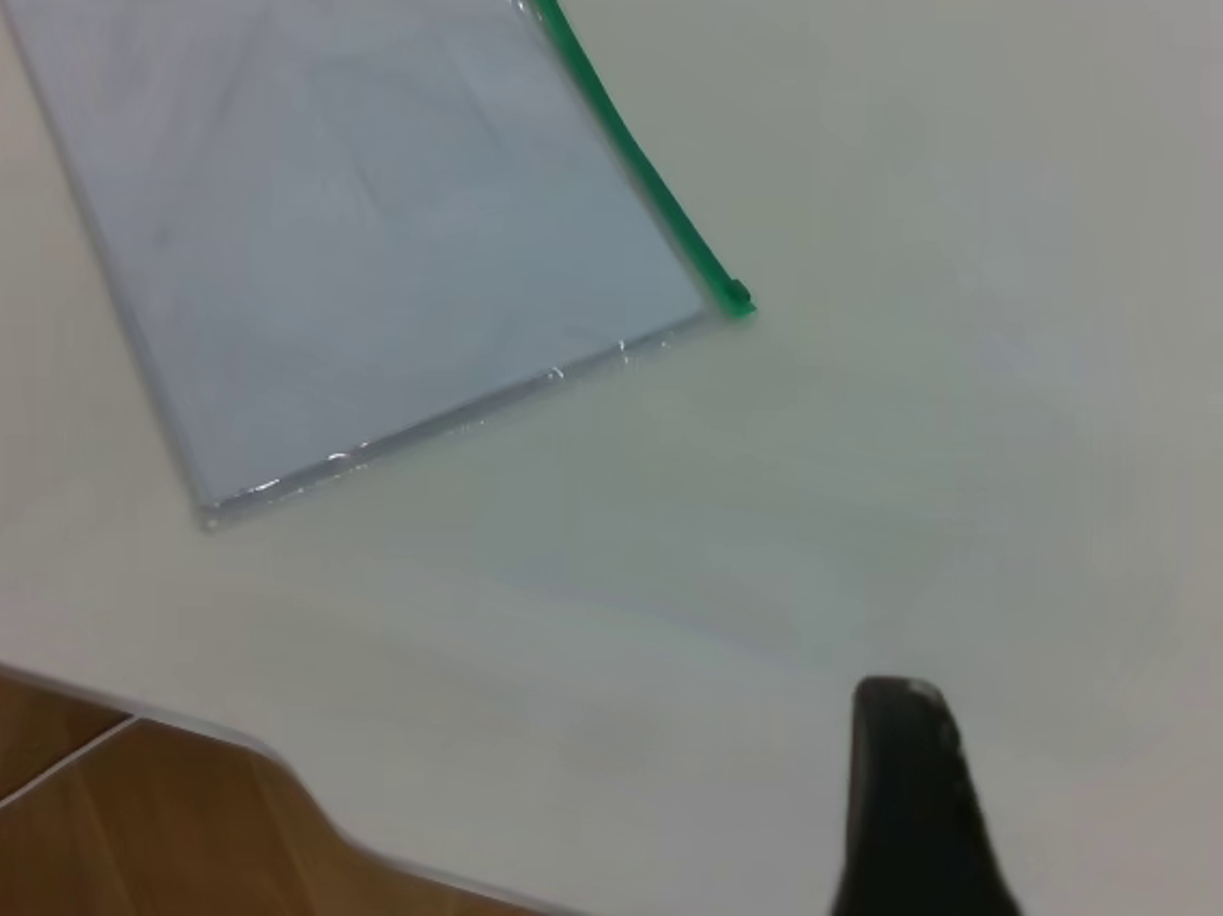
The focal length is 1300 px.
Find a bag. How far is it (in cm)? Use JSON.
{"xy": [383, 207], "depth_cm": 57.0}
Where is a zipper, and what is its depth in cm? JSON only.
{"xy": [605, 121], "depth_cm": 60.2}
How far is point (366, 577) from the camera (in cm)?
48.8
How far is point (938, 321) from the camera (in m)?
0.563
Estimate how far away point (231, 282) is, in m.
0.545
